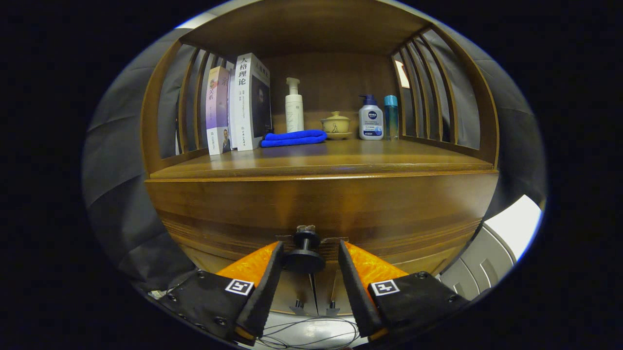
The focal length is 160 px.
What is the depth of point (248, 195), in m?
0.14
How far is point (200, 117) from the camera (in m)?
0.27
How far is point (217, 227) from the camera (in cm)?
16.0
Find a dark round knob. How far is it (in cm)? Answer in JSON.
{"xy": [304, 253], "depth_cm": 11.9}
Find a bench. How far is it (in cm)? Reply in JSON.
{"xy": [321, 163], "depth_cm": 14.2}
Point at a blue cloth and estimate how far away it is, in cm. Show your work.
Position in the image: (293, 138)
Endpoints: (262, 140), (327, 135)
Apparent span = √((327 - 262)² + (140 - 135)²) = 65 px
Real span ≈ 13.2 cm
Depth = focal length × real span / apparent span = 160 × 13.2 / 65 = 32.5 cm
